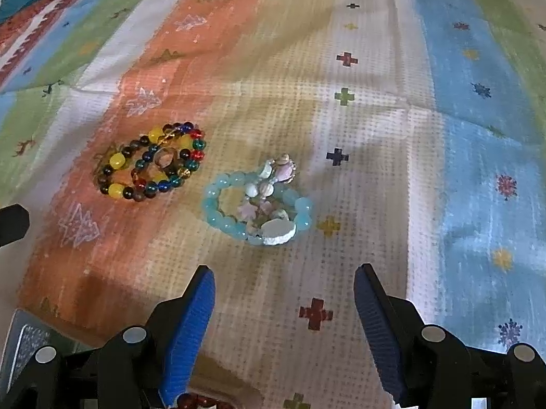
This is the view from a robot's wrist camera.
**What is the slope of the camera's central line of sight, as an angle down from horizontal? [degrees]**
approximately 64 deg

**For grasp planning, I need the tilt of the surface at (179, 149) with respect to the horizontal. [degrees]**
approximately 8 deg

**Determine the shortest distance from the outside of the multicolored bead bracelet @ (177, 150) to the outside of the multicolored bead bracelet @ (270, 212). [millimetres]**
approximately 21 mm

